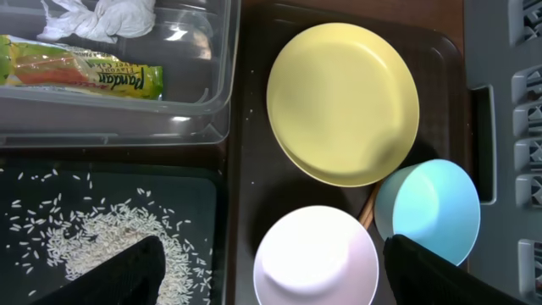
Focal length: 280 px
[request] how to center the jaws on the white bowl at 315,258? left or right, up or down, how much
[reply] About 0.047 metres right and 0.164 metres down.
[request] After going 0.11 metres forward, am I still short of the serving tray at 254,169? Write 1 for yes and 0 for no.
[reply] 1
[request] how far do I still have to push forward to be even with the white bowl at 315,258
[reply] About 0.149 metres.
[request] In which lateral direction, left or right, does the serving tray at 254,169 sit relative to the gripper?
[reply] Hmm, left.
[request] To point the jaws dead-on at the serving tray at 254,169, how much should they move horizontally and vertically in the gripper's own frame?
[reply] Move the gripper 0.020 metres left and 0.075 metres down.
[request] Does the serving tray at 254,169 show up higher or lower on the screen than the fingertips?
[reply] The serving tray at 254,169 is higher in the photo.
